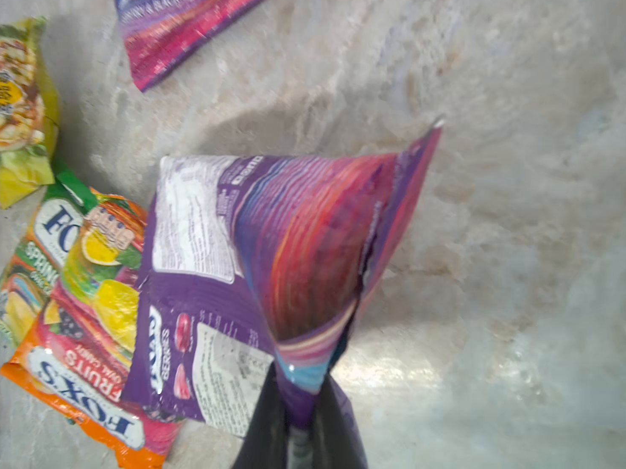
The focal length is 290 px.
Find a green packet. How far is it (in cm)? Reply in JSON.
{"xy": [20, 295], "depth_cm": 22.0}
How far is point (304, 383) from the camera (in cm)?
7.0
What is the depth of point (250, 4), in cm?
17.7
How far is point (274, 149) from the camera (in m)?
0.180
